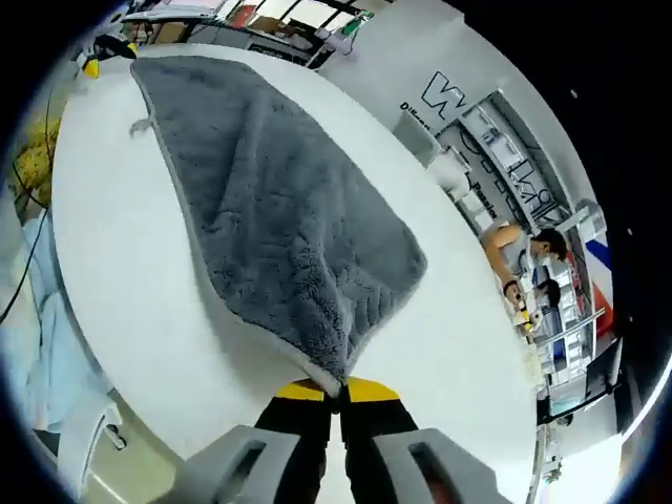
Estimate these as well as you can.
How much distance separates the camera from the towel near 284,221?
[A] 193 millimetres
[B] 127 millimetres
A
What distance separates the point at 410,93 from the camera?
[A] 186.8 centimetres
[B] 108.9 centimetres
A
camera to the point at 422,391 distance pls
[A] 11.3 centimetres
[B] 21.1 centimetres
B
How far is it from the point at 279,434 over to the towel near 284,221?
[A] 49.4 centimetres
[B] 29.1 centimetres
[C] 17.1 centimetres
C
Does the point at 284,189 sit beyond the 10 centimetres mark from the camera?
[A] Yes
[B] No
A
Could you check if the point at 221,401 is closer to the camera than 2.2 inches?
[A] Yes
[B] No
B
